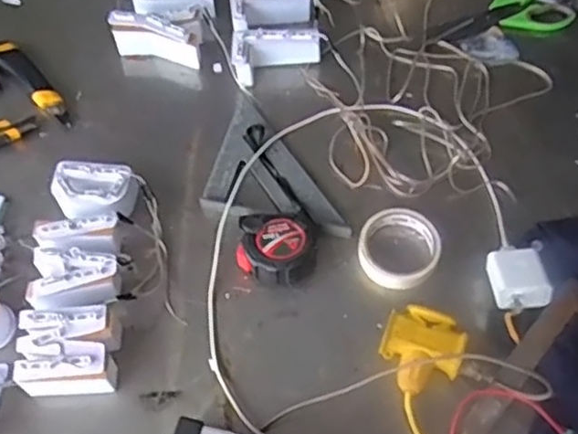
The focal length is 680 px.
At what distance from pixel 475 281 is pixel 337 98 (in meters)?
0.303

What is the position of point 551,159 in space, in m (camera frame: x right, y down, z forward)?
(0.333, -0.073, 0.843)

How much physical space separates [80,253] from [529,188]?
0.523 m

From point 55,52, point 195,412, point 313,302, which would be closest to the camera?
point 195,412

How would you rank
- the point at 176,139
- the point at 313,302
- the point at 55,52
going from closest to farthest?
the point at 313,302, the point at 176,139, the point at 55,52

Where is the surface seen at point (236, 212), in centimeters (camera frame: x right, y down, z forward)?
(-6.0, -0.5, 78.3)

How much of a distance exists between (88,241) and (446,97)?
0.486 metres

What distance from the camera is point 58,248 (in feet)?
2.387

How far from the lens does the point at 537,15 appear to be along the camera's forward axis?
99.8 cm

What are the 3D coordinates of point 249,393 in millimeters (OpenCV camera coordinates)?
(-39, 179, 694)

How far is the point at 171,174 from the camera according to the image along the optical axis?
32.56 inches

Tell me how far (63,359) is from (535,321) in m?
0.475

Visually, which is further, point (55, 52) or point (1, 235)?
point (55, 52)

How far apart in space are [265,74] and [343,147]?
0.597 feet

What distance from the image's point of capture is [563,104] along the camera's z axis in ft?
2.932

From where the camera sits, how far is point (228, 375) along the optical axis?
0.703m

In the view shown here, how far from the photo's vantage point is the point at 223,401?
68.7 centimetres

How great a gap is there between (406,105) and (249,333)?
37.2 centimetres

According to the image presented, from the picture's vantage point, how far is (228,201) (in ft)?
2.622

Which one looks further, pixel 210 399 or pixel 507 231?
pixel 507 231

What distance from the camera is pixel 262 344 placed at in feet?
2.390

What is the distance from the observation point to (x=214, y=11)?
0.949m
